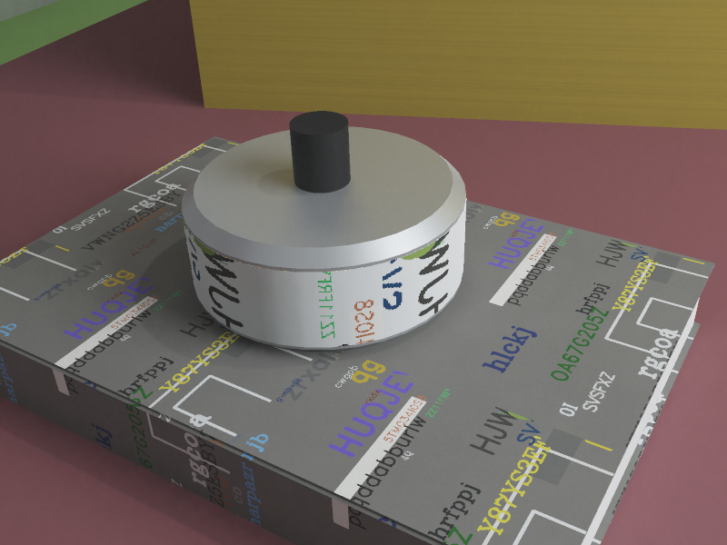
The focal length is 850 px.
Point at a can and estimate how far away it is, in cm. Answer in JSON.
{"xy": [326, 243], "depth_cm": 22.2}
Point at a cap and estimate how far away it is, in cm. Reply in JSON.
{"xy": [320, 151], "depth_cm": 23.7}
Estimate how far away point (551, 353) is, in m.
0.236
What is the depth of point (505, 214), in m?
0.301
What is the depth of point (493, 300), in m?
0.258
